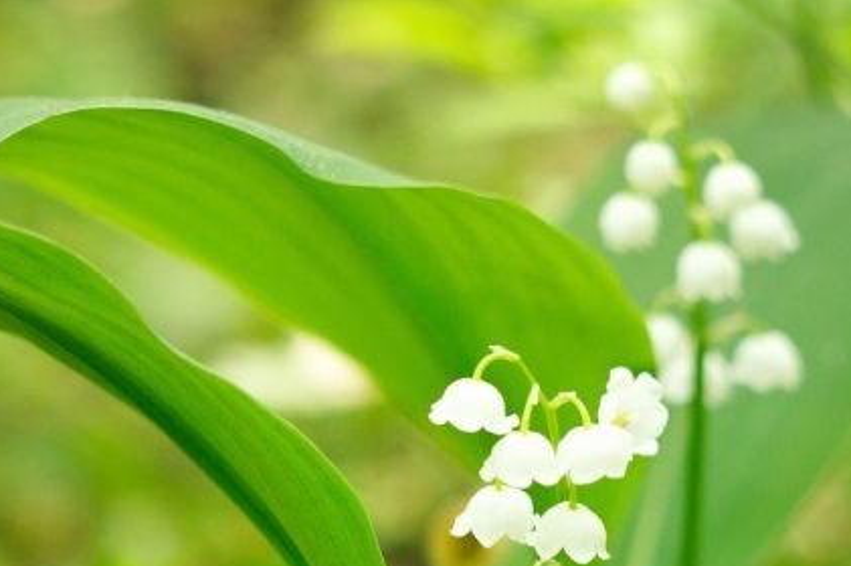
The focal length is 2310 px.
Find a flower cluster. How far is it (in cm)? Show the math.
Location: (708, 249)
Edges: (643, 67), (744, 387)
Apparent size = √((744 − 643)² + (387 − 67)²) = 336 px
True size ≈ 3.7 cm
Distance = focal length × true size / apparent size = 2310 × 3.7 / 336 = 25.4 cm
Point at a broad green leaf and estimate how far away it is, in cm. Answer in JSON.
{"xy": [288, 231], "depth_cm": 24.8}
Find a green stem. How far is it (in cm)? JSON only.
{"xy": [686, 548], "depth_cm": 26.0}
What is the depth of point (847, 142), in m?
0.315
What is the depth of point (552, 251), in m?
0.238
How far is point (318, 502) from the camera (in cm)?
21.7
